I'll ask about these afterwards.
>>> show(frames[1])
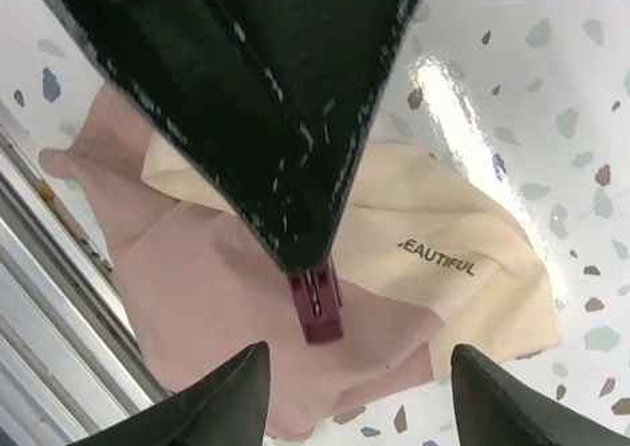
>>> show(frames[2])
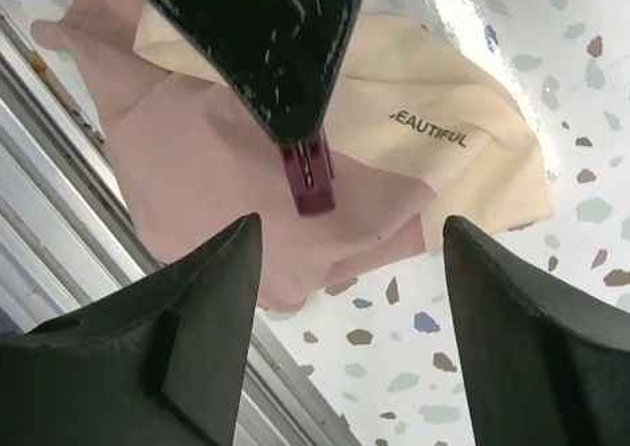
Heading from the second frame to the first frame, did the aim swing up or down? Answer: up
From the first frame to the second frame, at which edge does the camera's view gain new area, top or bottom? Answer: bottom
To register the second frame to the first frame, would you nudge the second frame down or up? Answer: down
